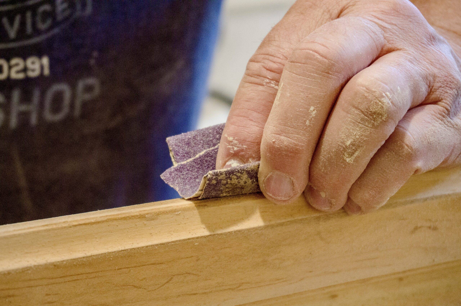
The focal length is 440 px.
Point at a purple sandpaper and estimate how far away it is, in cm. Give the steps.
Pixel: (203, 167)
Edges: (170, 150), (258, 190)
Size in the image = sqrt((258 - 170)^2 + (190 - 150)^2) = 97 px
Real size ≈ 3.9 cm
Distance = focal length * real size / size in the image = 440 * 3.9 / 97 = 17.7 cm
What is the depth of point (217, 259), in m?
0.165
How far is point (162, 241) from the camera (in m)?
0.155
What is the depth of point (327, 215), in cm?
17.5
